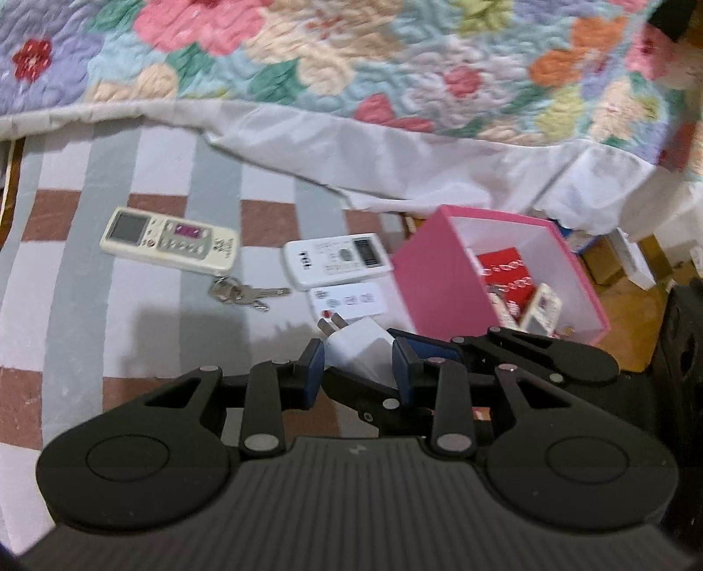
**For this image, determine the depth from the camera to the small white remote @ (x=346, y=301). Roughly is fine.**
Seen from the camera, the small white remote @ (x=346, y=301) lies at a depth of 35 centimetres.

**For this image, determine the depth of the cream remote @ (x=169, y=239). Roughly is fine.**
Seen from the camera, the cream remote @ (x=169, y=239) lies at a depth of 28 centimetres.

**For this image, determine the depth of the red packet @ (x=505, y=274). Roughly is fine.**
Seen from the camera, the red packet @ (x=505, y=274) lies at a depth of 48 centimetres.

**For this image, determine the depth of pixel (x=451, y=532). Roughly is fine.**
Seen from the camera, pixel (x=451, y=532) lies at a depth of 4 centimetres.

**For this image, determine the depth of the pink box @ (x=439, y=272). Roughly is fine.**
Seen from the camera, the pink box @ (x=439, y=272) lies at a depth of 33 centimetres.

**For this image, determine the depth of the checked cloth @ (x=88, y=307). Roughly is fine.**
Seen from the camera, the checked cloth @ (x=88, y=307) lies at a depth of 23 centimetres.

